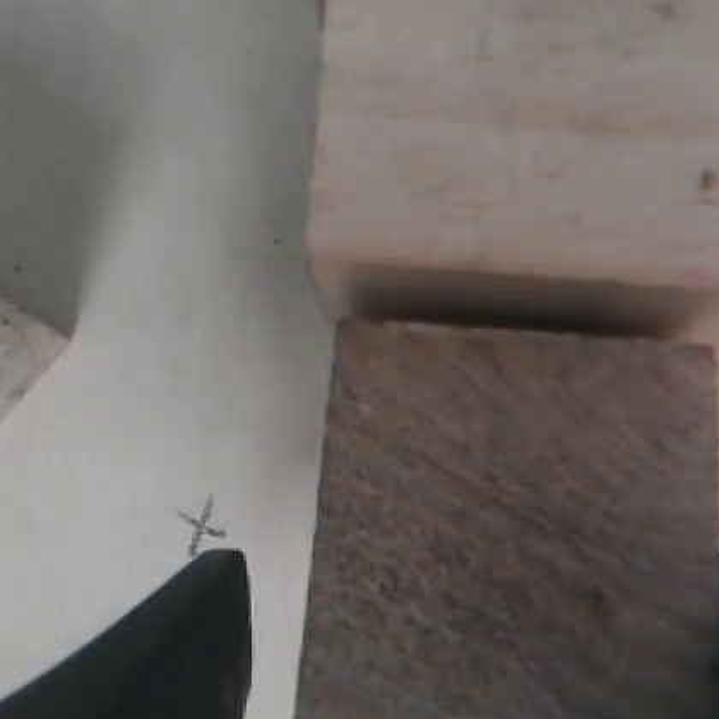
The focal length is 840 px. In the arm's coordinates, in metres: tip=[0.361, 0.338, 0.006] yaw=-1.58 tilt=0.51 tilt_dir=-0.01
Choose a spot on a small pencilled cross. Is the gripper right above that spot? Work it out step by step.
Small pencilled cross: at (204, 526)
Where the gripper would land: (459, 603)
Offset right in the image ≈ -0.045 m
Offset up in the image ≈ 0.010 m
Image right, in the arm's axes = (cos(yaw), sin(yaw)) = (cos(-1.58), sin(-1.58)) = (-0.009, -1.000)
Image up, in the arm's axes = (-sin(yaw), cos(yaw)) = (1.000, -0.009)
Move = offset right * image right + offset up * image up = -0.045 * (-0.009, -1.000) + 0.010 * (1.000, -0.009) = (0.010, 0.045) m
Target = tip + move = (0.361, 0.338) + (0.010, 0.045) = (0.371, 0.383) m
Distance to move = sqrt(0.010^2 + 0.045^2) = 0.046 m
Lined up (within 0.02 m)? 0.046 >= 0.02, so no
